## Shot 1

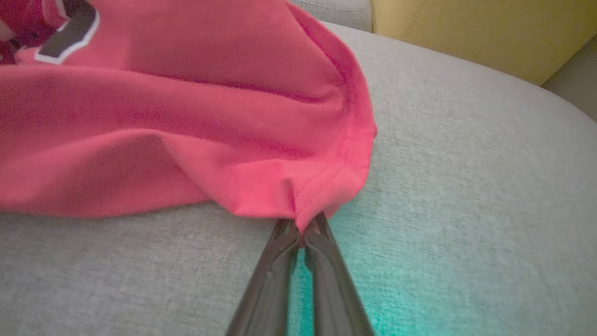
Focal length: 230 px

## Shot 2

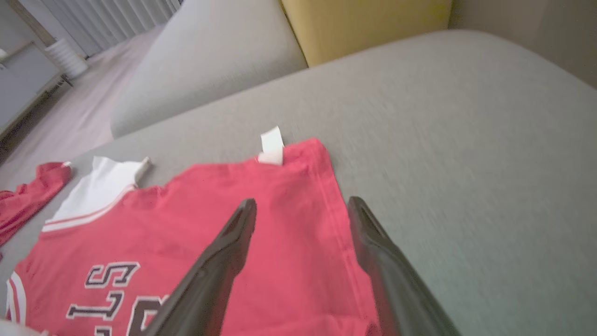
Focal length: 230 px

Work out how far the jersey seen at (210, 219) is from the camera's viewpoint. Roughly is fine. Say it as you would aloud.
two hundred twenty-four millimetres

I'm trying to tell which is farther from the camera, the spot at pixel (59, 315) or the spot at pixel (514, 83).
the spot at pixel (514, 83)

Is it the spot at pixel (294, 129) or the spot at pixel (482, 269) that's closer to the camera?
the spot at pixel (482, 269)

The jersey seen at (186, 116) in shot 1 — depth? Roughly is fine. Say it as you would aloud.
ninety-five millimetres

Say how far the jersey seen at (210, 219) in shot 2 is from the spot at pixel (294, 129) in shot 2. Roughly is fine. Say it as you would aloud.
one hundred forty-five millimetres

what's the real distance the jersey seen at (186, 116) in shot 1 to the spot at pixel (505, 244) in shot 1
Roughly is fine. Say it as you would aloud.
one hundred sixty-eight millimetres

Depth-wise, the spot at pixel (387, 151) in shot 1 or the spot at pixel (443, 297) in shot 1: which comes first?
the spot at pixel (443, 297) in shot 1

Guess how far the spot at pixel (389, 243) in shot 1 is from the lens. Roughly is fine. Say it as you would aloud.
one hundred seven millimetres

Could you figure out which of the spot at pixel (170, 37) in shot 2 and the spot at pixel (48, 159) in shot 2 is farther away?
the spot at pixel (48, 159) in shot 2

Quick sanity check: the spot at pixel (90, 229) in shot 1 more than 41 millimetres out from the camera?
yes

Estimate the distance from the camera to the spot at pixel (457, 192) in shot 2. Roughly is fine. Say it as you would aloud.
one hundred ninety-two millimetres

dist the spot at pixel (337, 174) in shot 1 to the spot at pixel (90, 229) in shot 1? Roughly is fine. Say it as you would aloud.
one hundred three millimetres

